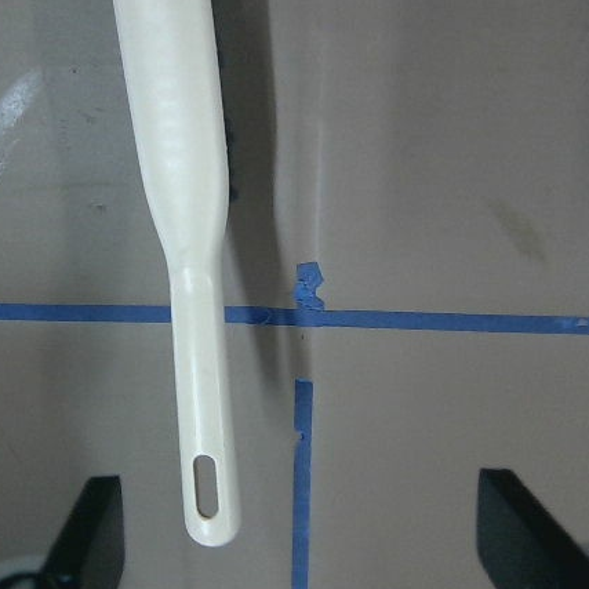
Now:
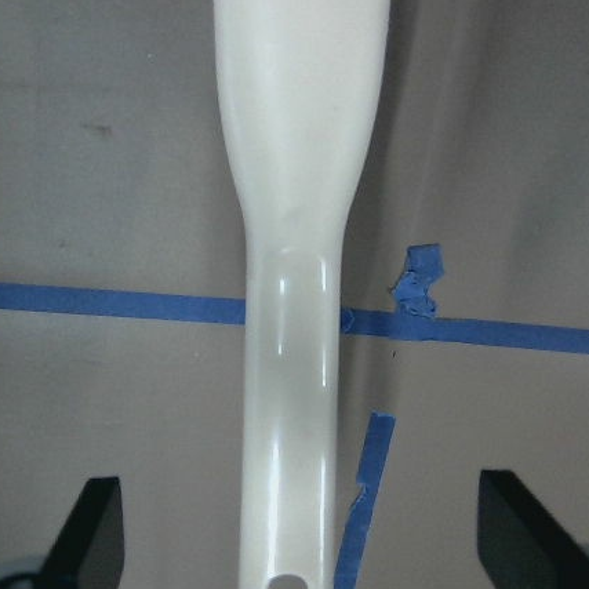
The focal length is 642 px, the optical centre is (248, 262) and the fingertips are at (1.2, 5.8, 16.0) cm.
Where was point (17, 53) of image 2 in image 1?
[49, 168]
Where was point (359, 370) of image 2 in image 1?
[282, 349]
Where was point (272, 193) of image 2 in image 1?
[174, 238]
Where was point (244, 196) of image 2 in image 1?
[162, 241]
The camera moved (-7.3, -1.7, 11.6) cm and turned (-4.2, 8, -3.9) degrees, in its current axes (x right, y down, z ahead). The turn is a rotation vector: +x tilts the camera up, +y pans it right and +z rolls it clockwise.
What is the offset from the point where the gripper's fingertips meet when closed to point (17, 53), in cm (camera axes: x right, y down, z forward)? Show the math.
Same point in image 1: (49, 168)
Lens distortion: small
Corrected for the turn = (49, 168) rotated by (4.2, -8, 3.9) degrees = (-49, 95)
Shift in x = -49 − 17 = -66 px
Pixels from centre = -49 − 248 = -297 px
Depth = (focal length × move right − pixels from centre × move ahead) / shift = (642 × (-7.3) − (-297) × 11.6) / (-66) = (-4686.6 − (-3445.2)) / (-66) = -1241.4 / (-66) = 18.8 cm
Right of the camera = (x − centre x) × depth / focal length = (17 − 248) × 18.8 / 642 = -6.8 cm
Down from the camera = (y − centre y) × depth / focal length = (53 − 262) × 18.8 / 642 = -6.1 cm
From the fingertips = (right, down, depth) − fingertips = (-6.8, -6.1, 18.8) − (1.2, 5.8, 16.0) = (-8.0, -11.9, 2.8) cm
Between the fingers? no
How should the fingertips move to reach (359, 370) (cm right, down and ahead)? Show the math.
Same point in image 1: (282, 349)
Lens distortion: small
Corrected for the turn = (282, 349) rotated by (4.2, -8, 3.9) degrees = (188, 301)
Shift in x = 188 − 359 = -171 px
Pixels from centre = 188 − 248 = -60 px
Depth = (focal length × move right − pixels from centre × move ahead) / shift = (642 × (-7.3) − (-60) × 11.6) / (-171) = (-4686.6 − (-696)) / (-171) = -3990.6 / (-171) = 23.3 cm
Right of the camera = (x − centre x) × depth / focal length = (359 − 248) × 23.3 / 642 = 4.0 cm
Down from the camera = (y − centre y) × depth / focal length = (370 − 262) × 23.3 / 642 = 3.9 cm
From the fingertips = (right, down, depth) − fingertips = (4.0, 3.9, 23.3) − (1.2, 5.8, 16.0) = (2.8, -1.9, 7.3) cm
Between the fingers? no
